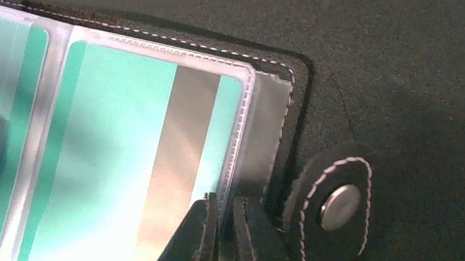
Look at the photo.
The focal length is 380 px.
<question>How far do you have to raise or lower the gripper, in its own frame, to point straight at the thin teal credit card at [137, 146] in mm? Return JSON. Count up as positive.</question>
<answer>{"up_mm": 11}</answer>
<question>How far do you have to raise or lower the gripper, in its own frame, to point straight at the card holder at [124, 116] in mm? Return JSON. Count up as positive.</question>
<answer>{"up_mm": 17}</answer>
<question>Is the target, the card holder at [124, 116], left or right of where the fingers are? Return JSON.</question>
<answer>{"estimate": "left"}</answer>
